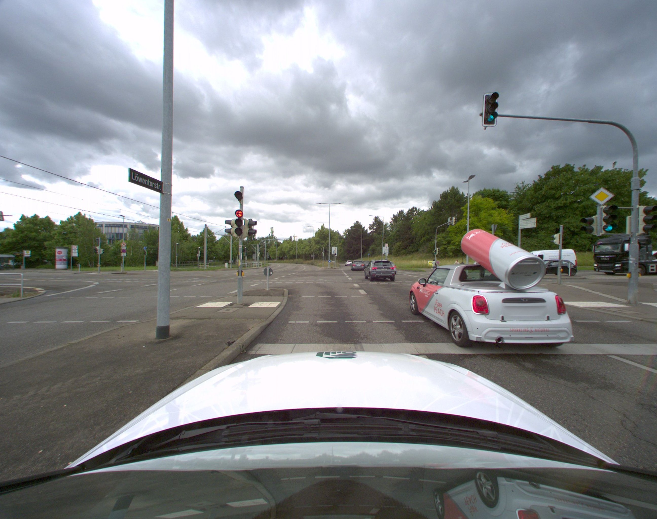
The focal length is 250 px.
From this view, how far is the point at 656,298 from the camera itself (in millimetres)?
8791

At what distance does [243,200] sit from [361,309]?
17.1ft

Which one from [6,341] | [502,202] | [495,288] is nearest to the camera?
[495,288]

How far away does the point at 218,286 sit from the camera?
47.2 feet

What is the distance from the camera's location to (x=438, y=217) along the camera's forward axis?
177 ft

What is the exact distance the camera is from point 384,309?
7454 millimetres

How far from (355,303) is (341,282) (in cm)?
801

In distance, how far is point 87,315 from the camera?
7.04 m

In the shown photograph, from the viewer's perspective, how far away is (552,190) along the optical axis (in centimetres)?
4345

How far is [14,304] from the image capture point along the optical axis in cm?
897

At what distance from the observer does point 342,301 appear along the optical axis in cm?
883

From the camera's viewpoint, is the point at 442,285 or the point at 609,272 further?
the point at 609,272

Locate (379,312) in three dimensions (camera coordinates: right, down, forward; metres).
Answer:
(1.30, 1.53, 6.95)

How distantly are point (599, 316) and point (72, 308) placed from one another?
15601mm

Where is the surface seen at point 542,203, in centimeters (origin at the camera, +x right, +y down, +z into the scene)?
(3835, -983, 4509)

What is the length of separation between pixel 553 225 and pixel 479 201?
1222 cm

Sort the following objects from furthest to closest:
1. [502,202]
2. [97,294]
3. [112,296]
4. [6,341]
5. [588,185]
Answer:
[502,202] > [588,185] > [97,294] > [112,296] > [6,341]

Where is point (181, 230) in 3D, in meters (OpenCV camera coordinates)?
(-38.29, -6.80, 62.23)

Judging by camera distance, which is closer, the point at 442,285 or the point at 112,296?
the point at 442,285

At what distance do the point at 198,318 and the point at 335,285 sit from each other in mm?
8550

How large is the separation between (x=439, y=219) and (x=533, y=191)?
1693 cm

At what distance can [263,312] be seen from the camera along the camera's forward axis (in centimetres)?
701

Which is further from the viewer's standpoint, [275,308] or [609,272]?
[609,272]
